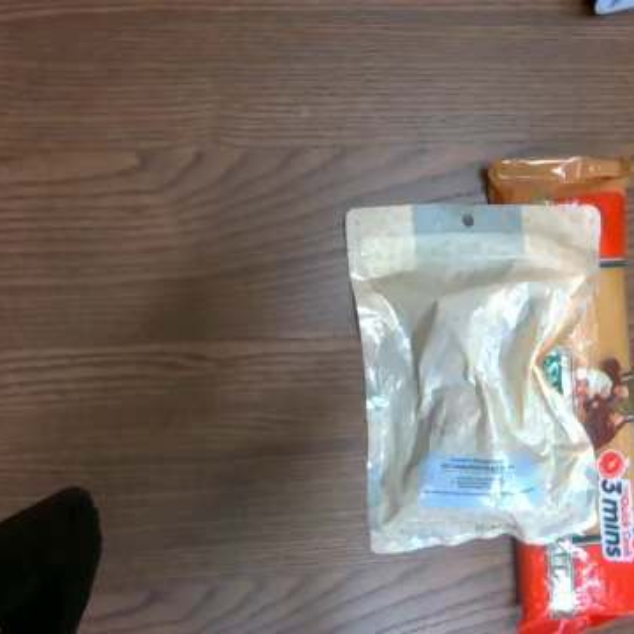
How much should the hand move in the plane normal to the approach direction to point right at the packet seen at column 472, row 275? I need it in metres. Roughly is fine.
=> 0.05 meters right, 0.07 meters down
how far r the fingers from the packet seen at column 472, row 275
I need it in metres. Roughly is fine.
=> 0.29 meters
